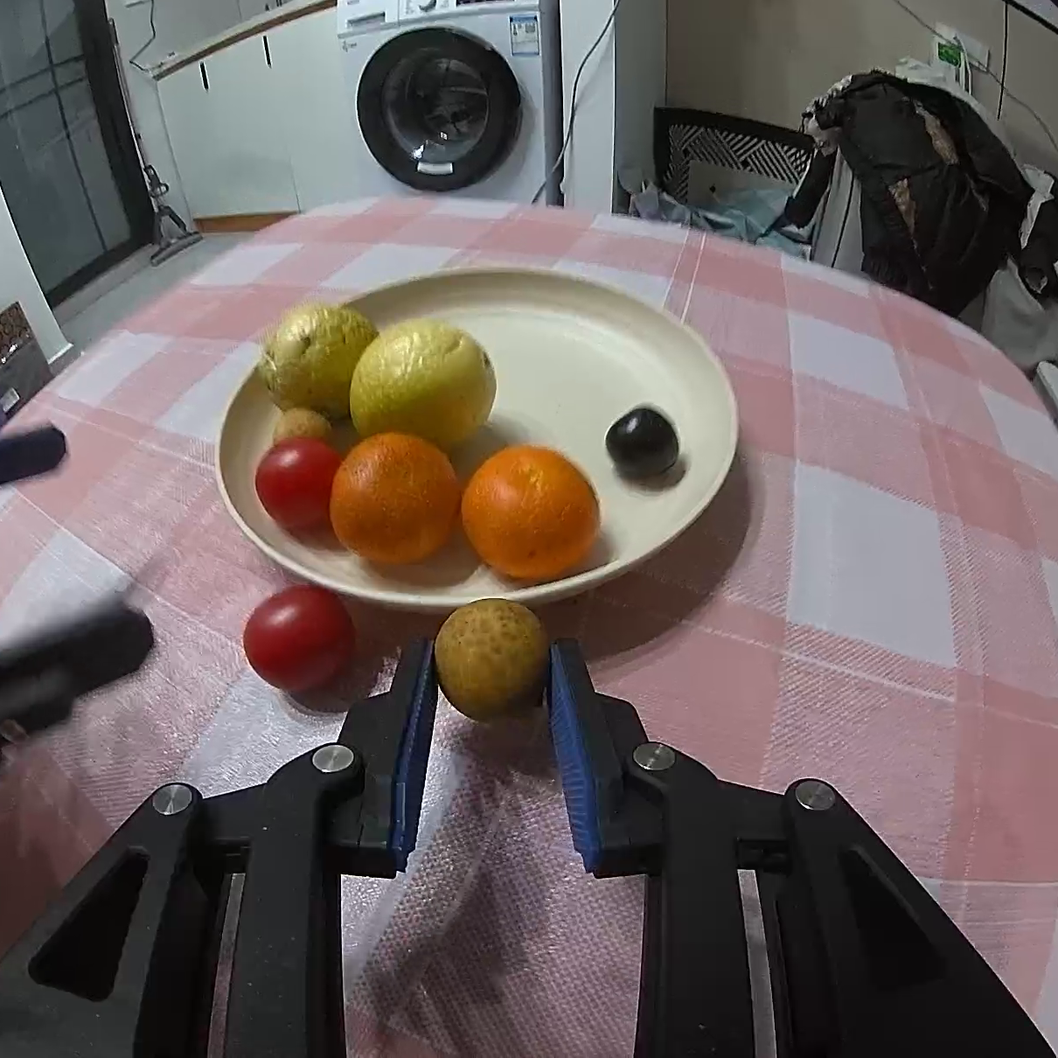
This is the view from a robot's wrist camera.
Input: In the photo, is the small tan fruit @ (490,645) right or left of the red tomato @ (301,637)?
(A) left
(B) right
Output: B
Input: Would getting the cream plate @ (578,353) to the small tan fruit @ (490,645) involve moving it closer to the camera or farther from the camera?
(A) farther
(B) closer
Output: B
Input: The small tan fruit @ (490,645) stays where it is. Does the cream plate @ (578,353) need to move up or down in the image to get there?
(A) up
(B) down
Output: B
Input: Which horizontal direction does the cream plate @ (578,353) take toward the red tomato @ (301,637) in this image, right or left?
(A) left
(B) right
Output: A
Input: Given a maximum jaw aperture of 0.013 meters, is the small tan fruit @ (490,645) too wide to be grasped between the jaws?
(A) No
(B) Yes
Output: B
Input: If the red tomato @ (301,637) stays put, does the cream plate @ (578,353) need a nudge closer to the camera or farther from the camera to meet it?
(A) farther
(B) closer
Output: B
